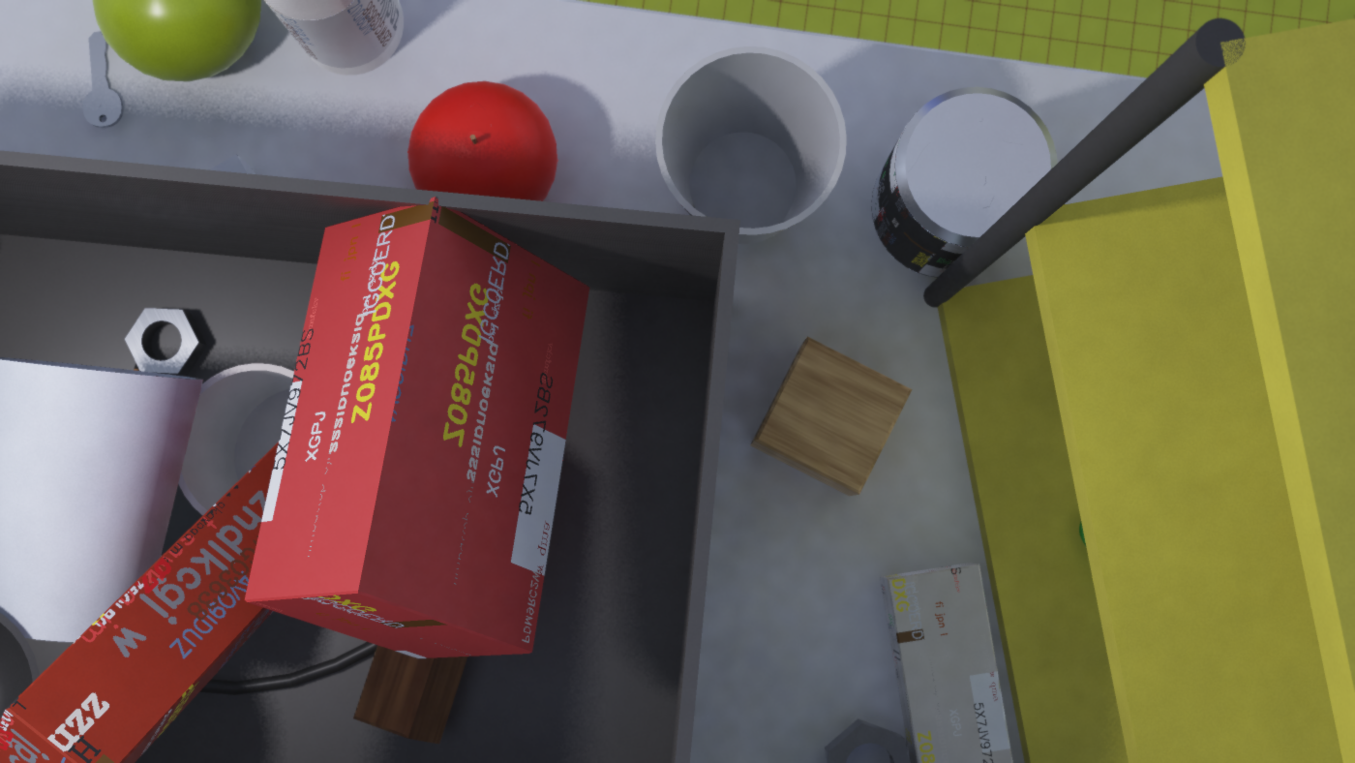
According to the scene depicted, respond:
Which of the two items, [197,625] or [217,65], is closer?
[197,625]

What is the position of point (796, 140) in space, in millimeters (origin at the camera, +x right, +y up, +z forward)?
(59, 120, 885)

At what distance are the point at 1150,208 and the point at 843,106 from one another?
0.283m

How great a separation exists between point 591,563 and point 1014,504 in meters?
0.214

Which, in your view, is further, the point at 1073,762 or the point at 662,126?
the point at 1073,762

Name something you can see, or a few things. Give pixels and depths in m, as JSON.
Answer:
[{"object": "block", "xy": [409, 694], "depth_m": 0.844}, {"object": "cup", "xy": [84, 486], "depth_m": 0.727}]

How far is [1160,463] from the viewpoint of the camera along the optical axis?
2.143 feet

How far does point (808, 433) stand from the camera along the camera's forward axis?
0.848 m

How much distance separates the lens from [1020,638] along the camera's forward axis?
2.883ft

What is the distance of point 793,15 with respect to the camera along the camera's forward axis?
181.8 centimetres

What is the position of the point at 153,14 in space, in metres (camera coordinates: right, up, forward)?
(-0.250, 0.175, 0.849)

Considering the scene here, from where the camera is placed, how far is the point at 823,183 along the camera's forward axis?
82.3 cm

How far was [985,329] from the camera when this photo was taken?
0.891 m

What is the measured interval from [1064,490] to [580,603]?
0.249 meters

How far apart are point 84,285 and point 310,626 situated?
210 mm

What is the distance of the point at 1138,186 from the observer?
0.914 meters

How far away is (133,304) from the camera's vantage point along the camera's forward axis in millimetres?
907

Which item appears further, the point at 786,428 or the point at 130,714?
the point at 786,428
